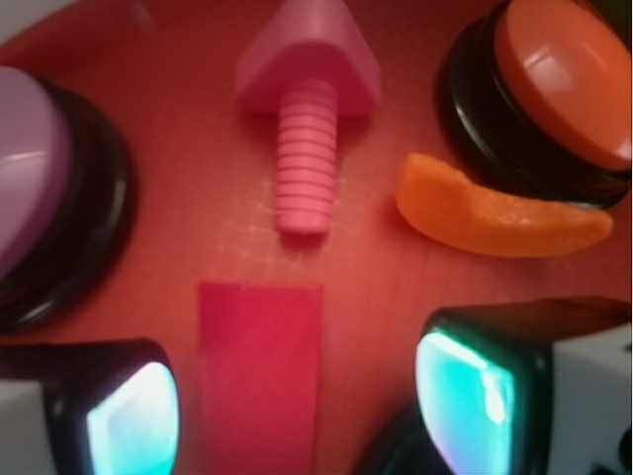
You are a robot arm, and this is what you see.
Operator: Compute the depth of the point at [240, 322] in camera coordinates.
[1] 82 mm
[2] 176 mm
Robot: 1
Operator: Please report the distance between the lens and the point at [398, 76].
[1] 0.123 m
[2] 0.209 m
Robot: 1
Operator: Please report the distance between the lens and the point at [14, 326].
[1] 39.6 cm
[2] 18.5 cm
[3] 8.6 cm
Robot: 3
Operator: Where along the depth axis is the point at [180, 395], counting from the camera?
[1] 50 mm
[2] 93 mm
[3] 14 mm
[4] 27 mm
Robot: 2
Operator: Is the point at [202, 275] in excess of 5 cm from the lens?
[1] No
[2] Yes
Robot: 2
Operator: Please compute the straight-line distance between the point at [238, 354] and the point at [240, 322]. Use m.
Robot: 0.009 m
